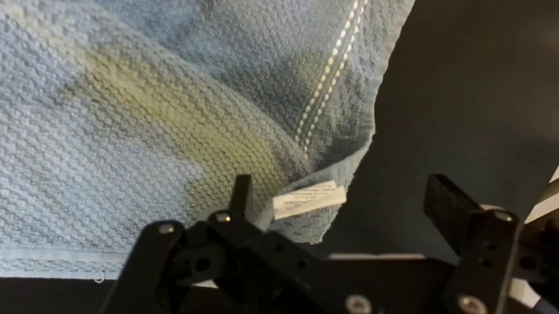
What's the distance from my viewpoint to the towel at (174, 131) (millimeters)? 177
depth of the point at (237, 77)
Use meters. 0.184
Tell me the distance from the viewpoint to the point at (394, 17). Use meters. 0.211
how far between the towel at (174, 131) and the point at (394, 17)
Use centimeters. 15.8
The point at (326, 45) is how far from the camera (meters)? 0.200
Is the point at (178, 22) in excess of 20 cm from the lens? No
